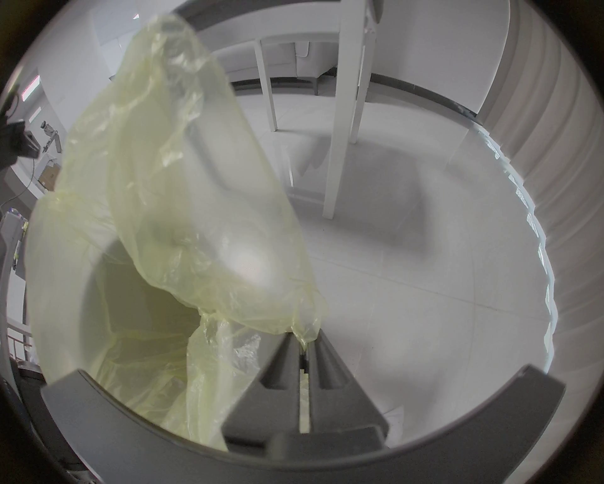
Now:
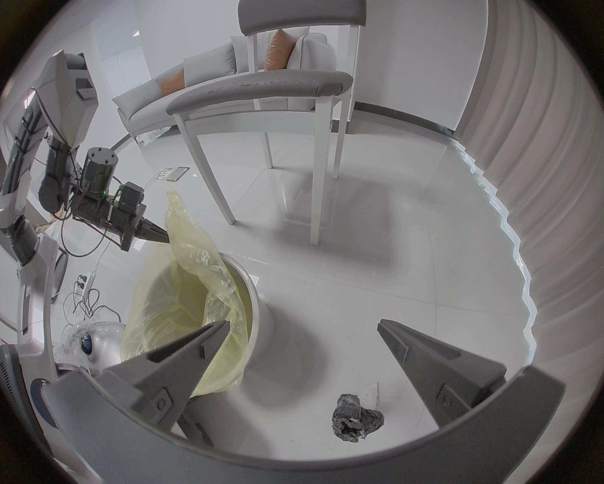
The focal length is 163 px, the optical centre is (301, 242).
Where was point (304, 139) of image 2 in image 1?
[315, 104]
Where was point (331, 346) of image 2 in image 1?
[347, 360]
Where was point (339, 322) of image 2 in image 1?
[361, 327]
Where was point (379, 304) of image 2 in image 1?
[413, 303]
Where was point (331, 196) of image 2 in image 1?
[349, 162]
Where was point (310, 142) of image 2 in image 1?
[322, 107]
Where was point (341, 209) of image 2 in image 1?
[362, 177]
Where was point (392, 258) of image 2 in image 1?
[427, 242]
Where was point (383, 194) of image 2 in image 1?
[411, 165]
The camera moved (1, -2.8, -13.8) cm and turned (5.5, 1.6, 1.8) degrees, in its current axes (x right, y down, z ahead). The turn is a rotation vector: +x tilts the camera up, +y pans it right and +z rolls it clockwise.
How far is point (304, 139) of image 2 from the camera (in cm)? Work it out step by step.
In image 1: (315, 104)
Lens distortion: too large to triangulate
Depth ≈ 95.3 cm
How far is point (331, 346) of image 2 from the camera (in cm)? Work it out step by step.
In image 1: (347, 360)
Lens distortion: too large to triangulate
Depth ≈ 37.9 cm
